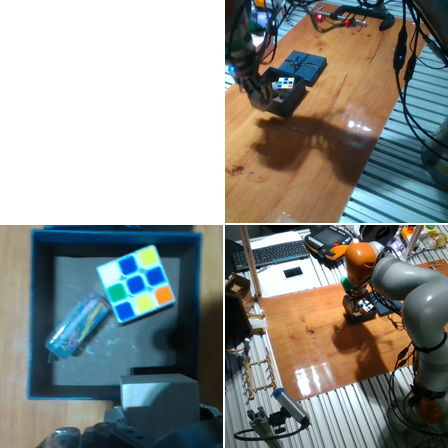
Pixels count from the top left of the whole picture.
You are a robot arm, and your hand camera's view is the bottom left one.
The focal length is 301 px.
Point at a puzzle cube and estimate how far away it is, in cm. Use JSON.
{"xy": [135, 283], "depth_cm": 27.1}
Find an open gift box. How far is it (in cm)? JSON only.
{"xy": [41, 325], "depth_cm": 29.1}
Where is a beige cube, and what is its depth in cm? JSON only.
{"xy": [159, 400], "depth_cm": 17.3}
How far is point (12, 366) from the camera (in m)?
0.332
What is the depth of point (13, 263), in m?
0.331
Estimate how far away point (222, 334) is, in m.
0.331
